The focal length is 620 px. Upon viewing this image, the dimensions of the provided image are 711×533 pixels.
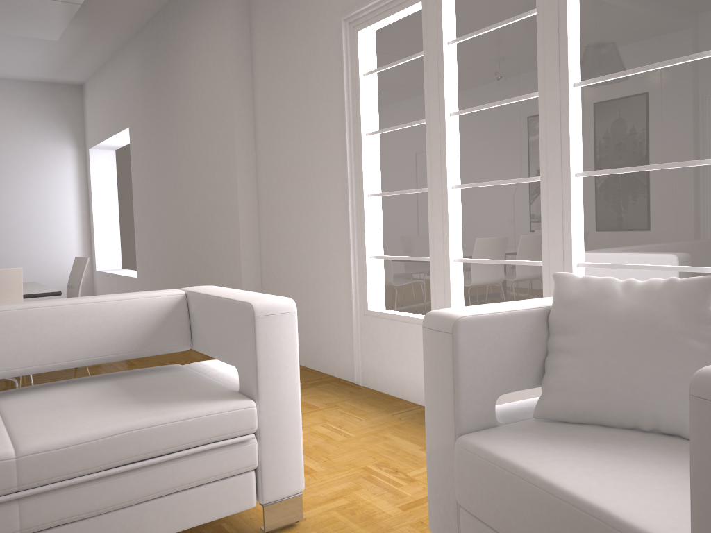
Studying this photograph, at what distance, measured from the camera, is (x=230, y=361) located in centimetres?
234

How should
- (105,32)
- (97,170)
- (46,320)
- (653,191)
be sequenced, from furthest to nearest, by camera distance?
1. (97,170)
2. (105,32)
3. (653,191)
4. (46,320)

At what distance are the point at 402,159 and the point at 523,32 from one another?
1.09 meters

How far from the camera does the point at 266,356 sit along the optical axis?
2188mm

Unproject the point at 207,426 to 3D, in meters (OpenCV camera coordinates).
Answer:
(-0.49, 0.58, 2.05)

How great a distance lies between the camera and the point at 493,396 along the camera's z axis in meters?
1.83

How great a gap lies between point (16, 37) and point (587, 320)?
7853mm

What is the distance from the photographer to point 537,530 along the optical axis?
1458mm

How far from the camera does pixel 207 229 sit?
232 inches

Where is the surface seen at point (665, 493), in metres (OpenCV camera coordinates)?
(0.67, 0.52, 1.34)

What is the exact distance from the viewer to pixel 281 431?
87.5 inches

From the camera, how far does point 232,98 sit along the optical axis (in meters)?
5.26

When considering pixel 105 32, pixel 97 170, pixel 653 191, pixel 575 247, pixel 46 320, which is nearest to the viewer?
pixel 46 320

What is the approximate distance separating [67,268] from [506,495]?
966cm

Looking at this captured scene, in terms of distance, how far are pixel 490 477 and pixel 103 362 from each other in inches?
63.6

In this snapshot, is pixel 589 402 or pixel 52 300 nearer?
pixel 589 402

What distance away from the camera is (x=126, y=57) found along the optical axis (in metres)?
7.76

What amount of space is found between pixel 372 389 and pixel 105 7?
509 centimetres

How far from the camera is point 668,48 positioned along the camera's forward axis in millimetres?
2438

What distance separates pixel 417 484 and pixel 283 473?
2.21 feet

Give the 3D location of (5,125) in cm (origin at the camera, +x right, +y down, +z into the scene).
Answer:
(-529, -194, 929)

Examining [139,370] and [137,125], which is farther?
[137,125]

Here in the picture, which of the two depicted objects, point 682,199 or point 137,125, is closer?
point 682,199
